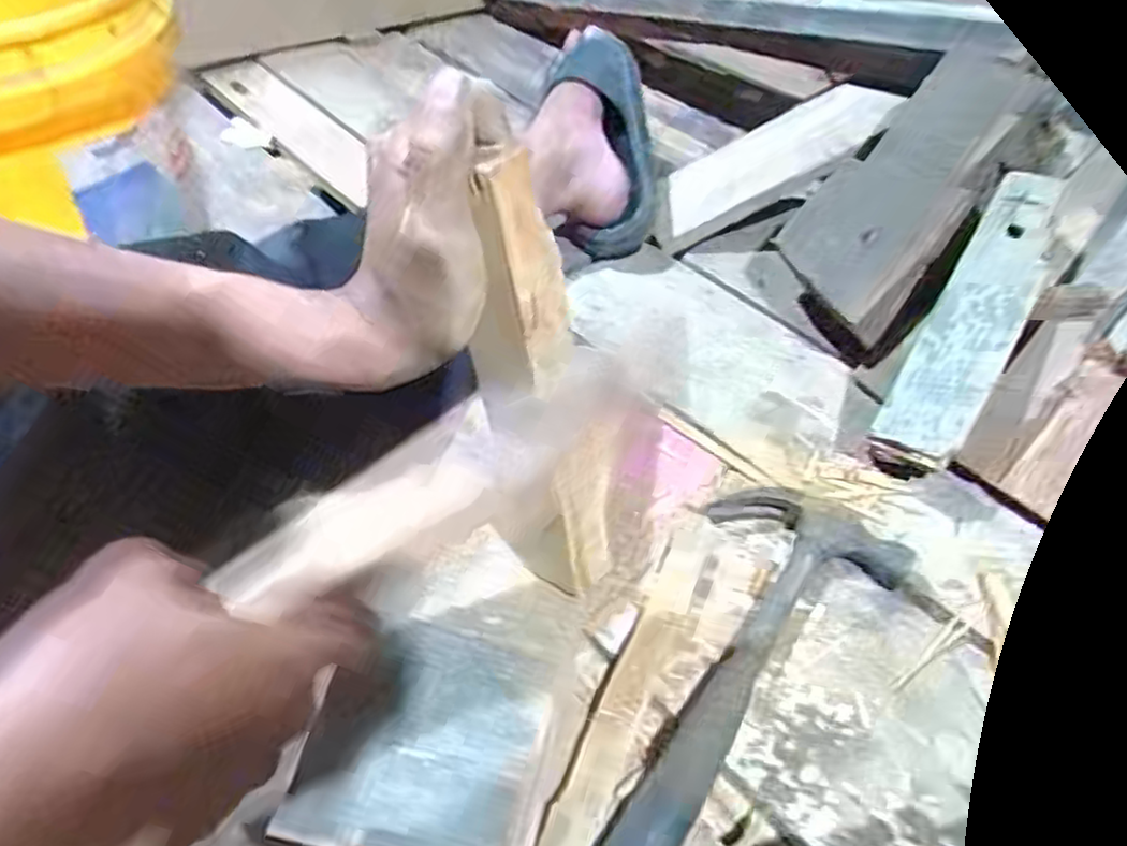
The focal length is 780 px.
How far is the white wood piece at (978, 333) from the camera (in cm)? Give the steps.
Endpoints: (1048, 176), (911, 449)
Physical size ~ 21.3 cm
Size in the image = sqrt((1048 - 911)**2 + (449 - 176)**2) = 305 px
Depth = focal length * physical size / size in the image = 780 * 21.3 / 305 = 54.5 cm
